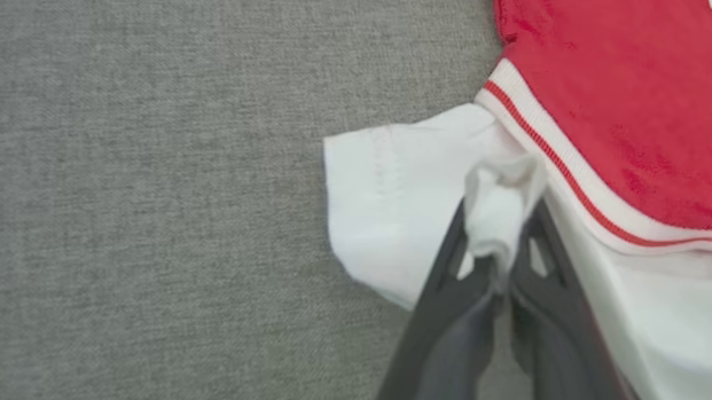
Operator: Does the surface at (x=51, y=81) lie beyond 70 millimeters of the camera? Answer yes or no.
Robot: Yes
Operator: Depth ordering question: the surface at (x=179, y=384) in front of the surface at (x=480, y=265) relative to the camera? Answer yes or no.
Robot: No
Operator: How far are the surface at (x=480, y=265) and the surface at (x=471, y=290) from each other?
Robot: 5 millimeters
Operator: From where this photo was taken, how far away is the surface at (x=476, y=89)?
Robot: 171 millimeters
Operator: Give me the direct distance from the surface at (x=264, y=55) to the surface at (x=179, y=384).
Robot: 91 millimeters
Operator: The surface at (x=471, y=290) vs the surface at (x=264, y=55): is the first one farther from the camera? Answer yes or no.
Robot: No
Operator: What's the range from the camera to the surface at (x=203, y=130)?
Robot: 164 millimeters
